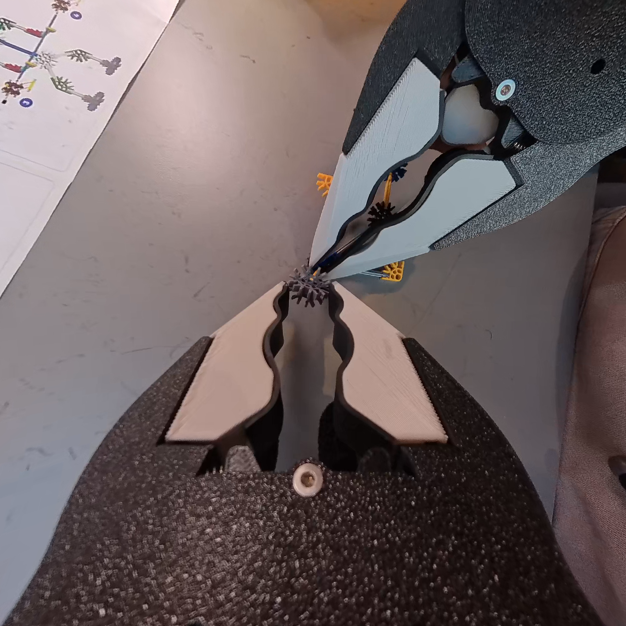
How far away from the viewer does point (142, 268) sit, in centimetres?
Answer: The camera is 15.8 cm from point (142, 268).
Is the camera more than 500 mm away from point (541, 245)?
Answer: No.
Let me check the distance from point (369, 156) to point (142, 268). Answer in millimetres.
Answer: That's roughly 141 mm.
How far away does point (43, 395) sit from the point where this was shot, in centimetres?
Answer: The camera is 13.7 cm from point (43, 395).
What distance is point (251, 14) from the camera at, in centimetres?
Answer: I'd estimate 20.8 cm.
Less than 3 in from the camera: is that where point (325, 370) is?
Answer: No.
